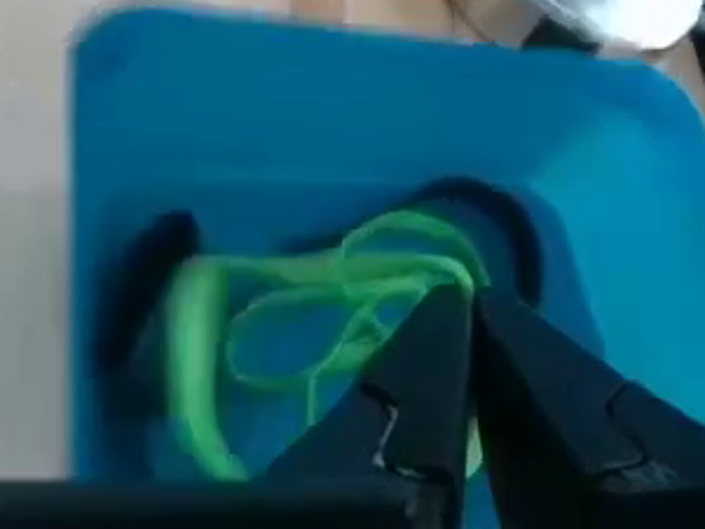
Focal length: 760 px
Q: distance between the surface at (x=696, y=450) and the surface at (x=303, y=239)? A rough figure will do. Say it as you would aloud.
eighteen centimetres
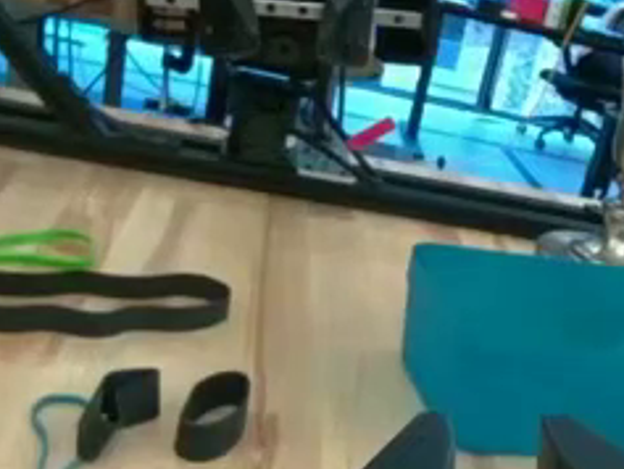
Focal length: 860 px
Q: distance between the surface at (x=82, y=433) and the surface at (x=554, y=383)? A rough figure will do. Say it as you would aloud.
twenty-two centimetres
